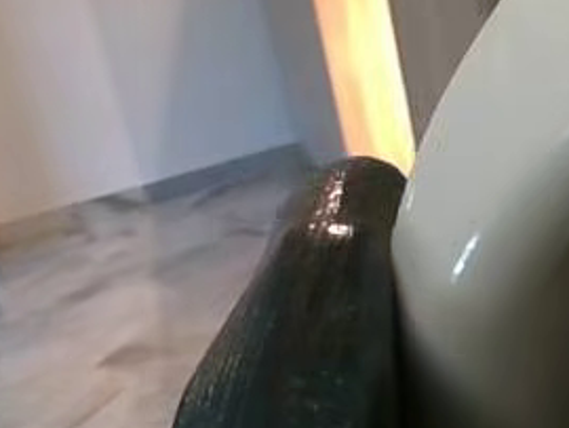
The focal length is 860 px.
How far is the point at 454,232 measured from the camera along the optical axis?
62 millimetres

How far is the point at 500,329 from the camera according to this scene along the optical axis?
0.062 metres

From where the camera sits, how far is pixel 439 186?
0.064 meters

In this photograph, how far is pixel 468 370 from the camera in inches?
2.54

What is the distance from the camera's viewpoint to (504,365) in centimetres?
6.4

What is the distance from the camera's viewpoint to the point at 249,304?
6.8 cm

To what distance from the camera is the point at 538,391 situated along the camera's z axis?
6.5cm
